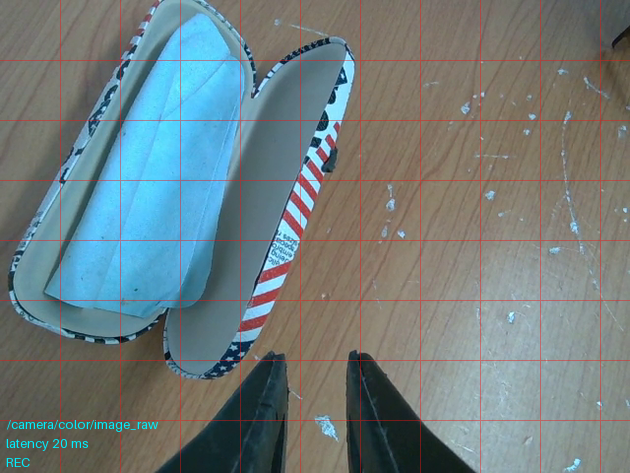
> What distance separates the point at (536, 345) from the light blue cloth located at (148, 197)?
approx. 203mm
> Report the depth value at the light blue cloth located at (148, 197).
approx. 166mm
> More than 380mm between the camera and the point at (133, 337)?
no
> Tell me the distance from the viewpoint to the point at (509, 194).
approx. 219mm
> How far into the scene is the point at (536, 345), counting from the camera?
approx. 196mm
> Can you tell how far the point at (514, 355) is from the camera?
approx. 193mm
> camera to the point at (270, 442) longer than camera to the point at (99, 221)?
no
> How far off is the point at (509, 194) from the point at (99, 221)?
approx. 208mm
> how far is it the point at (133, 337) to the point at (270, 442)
approx. 103mm
